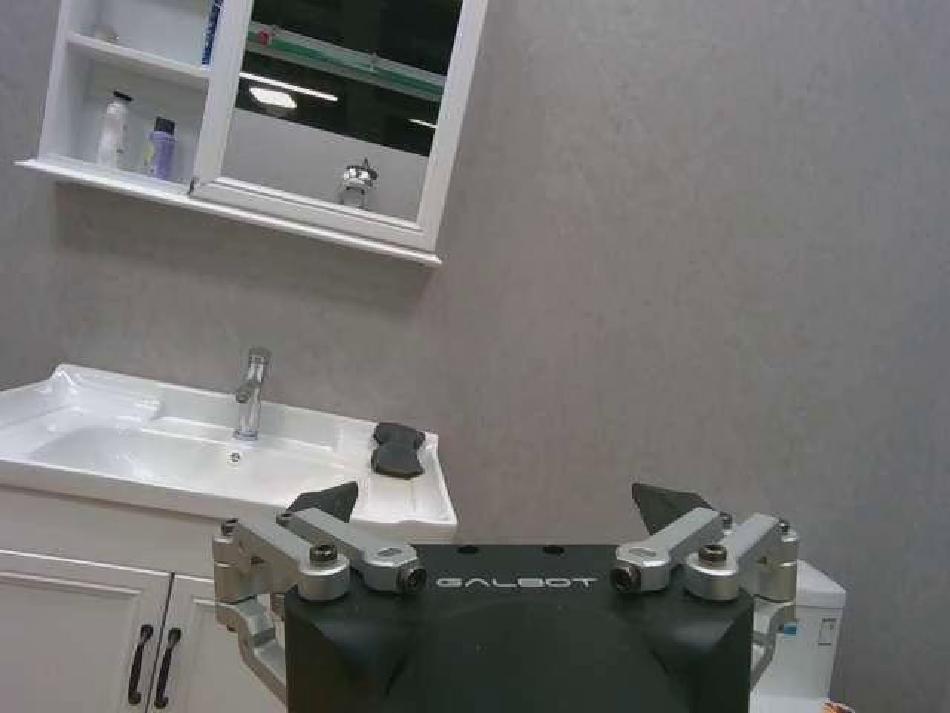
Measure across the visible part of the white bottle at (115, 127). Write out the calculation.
Real size: about 13.7 cm
Edges: (109, 165), (121, 93)
Apparent size = sqrt((121 - 109)^2 + (165 - 93)^2) = 73 px
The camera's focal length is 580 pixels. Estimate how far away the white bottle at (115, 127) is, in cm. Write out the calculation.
Depth = focal length * real size / apparent size = 580 * 13.7 / 73 = 108.8 cm
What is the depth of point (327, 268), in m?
1.223
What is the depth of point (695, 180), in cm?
129.8
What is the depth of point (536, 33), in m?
1.213
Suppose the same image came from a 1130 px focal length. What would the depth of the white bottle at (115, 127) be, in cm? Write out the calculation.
Depth = focal length * real size / apparent size = 1130 * 13.7 / 73 = 212.1 cm
